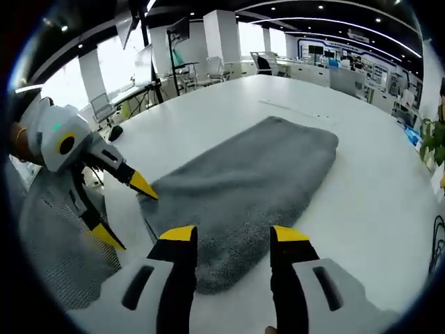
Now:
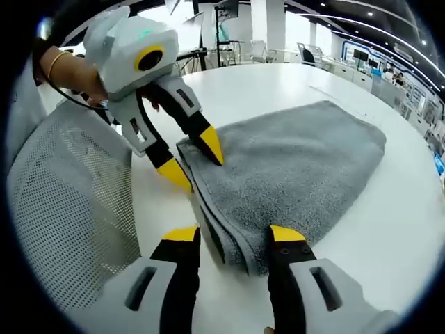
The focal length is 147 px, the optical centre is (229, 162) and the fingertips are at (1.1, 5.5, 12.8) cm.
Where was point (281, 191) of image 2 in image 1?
[218, 227]
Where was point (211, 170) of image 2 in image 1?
[156, 218]
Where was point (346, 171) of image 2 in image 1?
[288, 192]
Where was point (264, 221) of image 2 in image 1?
[204, 254]
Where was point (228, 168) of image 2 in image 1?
[170, 214]
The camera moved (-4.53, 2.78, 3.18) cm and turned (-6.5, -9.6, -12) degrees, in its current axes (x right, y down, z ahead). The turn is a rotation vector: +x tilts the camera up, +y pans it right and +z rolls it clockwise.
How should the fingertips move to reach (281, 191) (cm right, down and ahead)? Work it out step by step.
Same point in image 1: (218, 227)
Lens distortion: too large to triangulate
Estimated depth ≈ 13.7 cm
Right of the camera ≈ 5.1 cm
Down from the camera ≈ 2.9 cm
From the fingertips = (right, down, depth) - fingertips = (5.1, 2.9, 13.7) - (1.1, 5.5, 12.8) = (4.0, -2.6, 0.9) cm
Would closing now pinch that exact spot? no
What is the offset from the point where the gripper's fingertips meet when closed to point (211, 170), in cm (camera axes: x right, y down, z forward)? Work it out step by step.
Same point in image 1: (156, 218)
Lens distortion: too large to triangulate
Estimated depth ≈ 16.4 cm
Right of the camera = (x - centre x) × depth / focal length = (211 - 229) × 16.4 / 147 = -2.0 cm
Down from the camera = (y - centre y) × depth / focal length = (170 - 162) × 16.4 / 147 = 0.9 cm
From the fingertips = (right, down, depth) - fingertips = (-2.0, 0.9, 16.4) - (1.1, 5.5, 12.8) = (-3.1, -4.6, 3.6) cm
Would closing now pinch that exact spot? no
